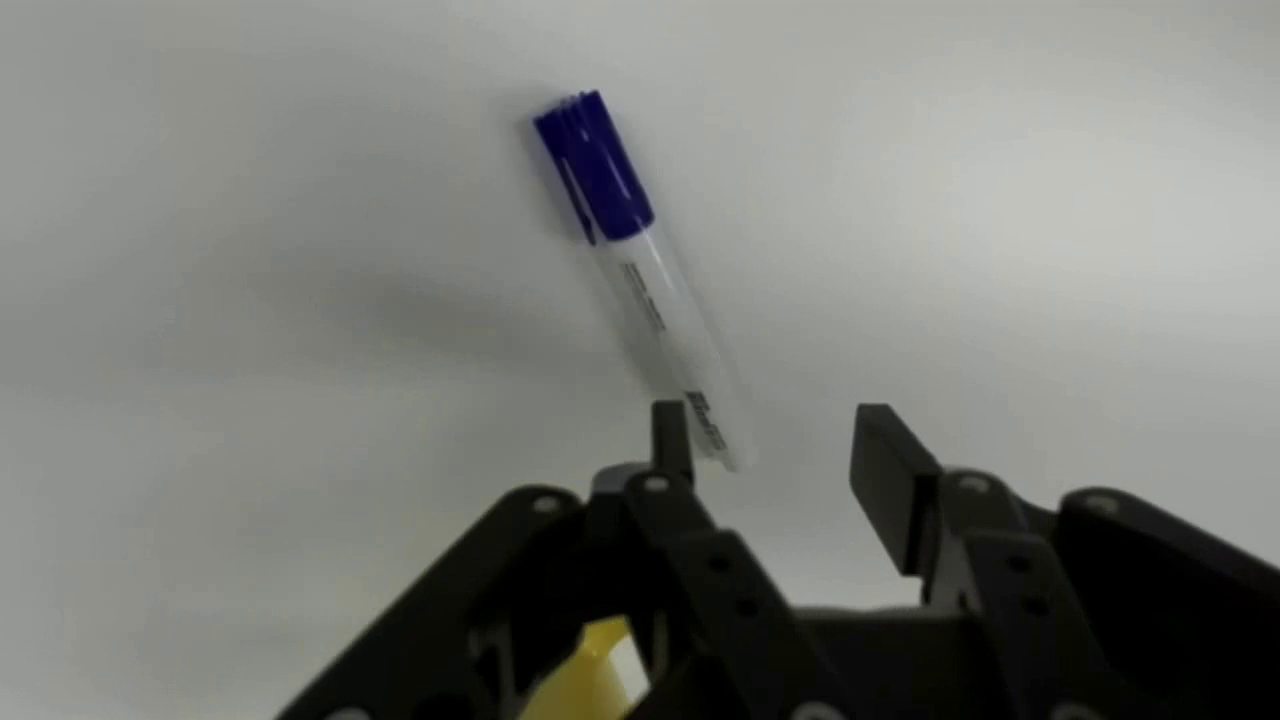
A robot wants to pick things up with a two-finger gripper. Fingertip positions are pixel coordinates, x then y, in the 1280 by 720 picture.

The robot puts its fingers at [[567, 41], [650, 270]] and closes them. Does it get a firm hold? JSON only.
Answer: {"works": true}

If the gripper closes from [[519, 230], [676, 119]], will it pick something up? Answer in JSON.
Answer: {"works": true}

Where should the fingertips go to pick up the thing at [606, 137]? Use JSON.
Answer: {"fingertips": [[529, 204], [662, 142]]}

